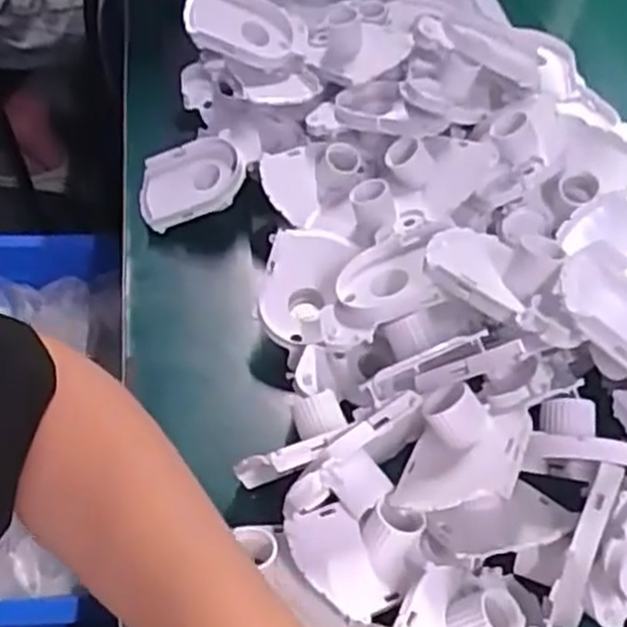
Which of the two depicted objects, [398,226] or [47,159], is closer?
[398,226]

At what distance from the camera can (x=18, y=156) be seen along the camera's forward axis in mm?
1274

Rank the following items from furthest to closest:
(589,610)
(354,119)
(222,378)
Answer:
(354,119)
(222,378)
(589,610)

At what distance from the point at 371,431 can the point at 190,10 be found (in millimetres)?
367

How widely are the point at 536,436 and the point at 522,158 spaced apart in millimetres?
223

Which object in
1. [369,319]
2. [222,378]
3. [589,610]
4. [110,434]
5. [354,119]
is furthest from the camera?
[354,119]

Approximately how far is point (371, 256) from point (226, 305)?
0.102 meters

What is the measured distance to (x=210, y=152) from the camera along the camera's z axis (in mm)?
601

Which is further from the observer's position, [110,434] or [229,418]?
[229,418]

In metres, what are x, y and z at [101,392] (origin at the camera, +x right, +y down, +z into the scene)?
(-0.093, 0.035, 0.334)

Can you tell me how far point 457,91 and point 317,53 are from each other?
11.4cm

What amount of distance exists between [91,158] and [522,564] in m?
1.098

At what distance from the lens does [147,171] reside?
61.2 cm

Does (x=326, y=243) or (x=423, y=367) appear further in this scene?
(x=326, y=243)

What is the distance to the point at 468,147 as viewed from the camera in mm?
564

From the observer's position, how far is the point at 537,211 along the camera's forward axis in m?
0.556

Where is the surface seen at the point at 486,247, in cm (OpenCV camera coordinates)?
(9.8, -3.7, 46.8)

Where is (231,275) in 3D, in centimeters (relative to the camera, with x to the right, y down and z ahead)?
(-5.9, -2.6, 55.7)

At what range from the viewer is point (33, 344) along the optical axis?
0.325 m

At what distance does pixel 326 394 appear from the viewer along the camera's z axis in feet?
1.442

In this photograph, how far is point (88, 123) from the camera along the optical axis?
122.5 cm

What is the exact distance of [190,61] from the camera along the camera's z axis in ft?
2.196

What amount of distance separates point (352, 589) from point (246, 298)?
0.217 m
